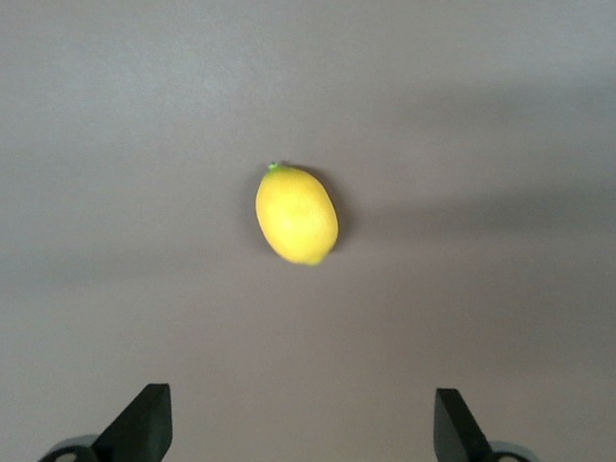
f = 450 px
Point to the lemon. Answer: (297, 215)
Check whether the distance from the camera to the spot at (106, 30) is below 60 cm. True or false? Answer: true
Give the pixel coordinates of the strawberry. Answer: not in view
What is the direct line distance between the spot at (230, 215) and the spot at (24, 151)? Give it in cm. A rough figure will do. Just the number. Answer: 19
